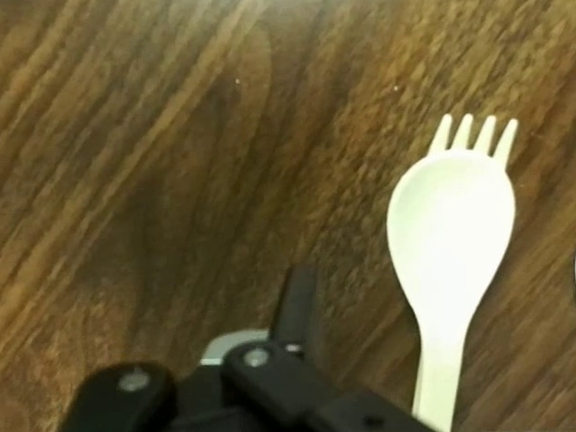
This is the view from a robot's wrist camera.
The distance of the spoon at pixel 451,233 from the fork at pixel 459,143 is about 1.1 in.
The estimated depth of the fork at pixel 459,143 from the camera is 7.8 in.
The z-distance from the camera to the spoon at pixel 451,233 is 8.0 in.
The camera sees the spot at 499,128 at a depth of 7.7 in.
The range from the camera to the spot at 281,223 is 8.2 in.
As far as I can tell, the spot at 445,152 is 7.8 in from the camera.
Measured point to point, the spot at 446,176 and the spot at 445,152 are 0.3 in apart.
